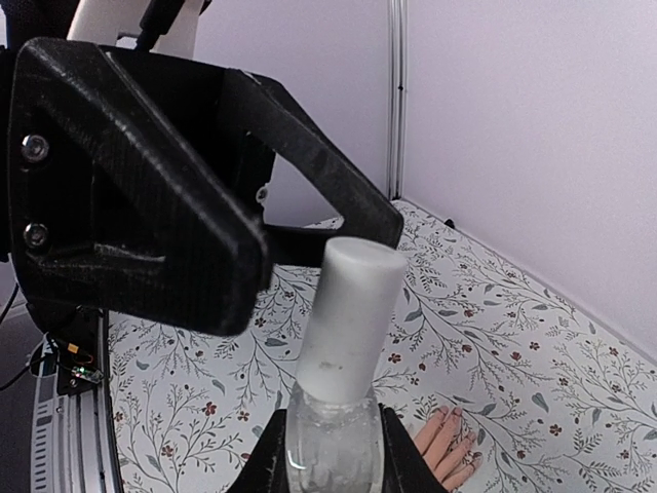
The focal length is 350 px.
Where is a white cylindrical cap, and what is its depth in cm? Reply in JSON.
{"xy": [359, 288], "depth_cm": 5.9}
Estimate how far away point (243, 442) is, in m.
0.35
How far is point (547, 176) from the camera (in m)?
0.52
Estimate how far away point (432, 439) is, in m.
0.32
